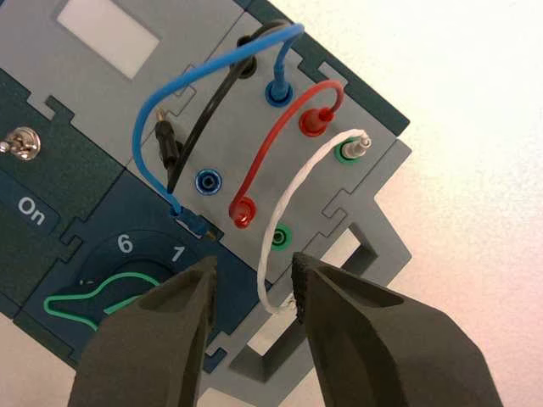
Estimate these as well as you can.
is pixel (277, 351) behind pixel (538, 50) depth-wise
True or false? false
Let me check the distance from pixel (401, 30) to pixel (455, 259). Measure in cm. Digits only. 17.6
Compute the depth of pixel (401, 30) in camera coordinates. Measure in cm. Digits only. 27.0
Estimate depth: pixel (519, 275). Measure in cm. Digits only. 29.7
Not the pixel distance, the real one: how far is pixel (519, 275) from pixel (389, 47) (cm)? Digits only. 20.1
What is the Euclidean distance between pixel (417, 89) and pixel (538, 50) (cm)? Digits only. 8.8
Is pixel (455, 259) nearer than 10 cm to the camera or not? True or false? false
how far away is pixel (389, 47) from the camera in this shot
Measure in cm. Digits only. 27.0
